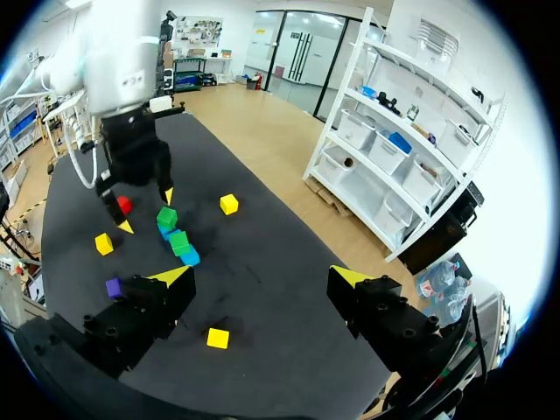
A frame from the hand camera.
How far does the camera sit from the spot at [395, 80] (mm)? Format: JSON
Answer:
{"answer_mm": 1046}
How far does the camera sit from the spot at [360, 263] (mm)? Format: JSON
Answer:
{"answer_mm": 1225}
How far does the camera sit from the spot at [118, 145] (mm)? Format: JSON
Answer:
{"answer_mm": 158}
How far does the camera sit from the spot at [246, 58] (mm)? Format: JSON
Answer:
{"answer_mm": 3153}
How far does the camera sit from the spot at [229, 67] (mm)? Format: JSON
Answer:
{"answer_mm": 3068}
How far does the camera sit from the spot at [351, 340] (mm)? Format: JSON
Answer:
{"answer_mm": 266}
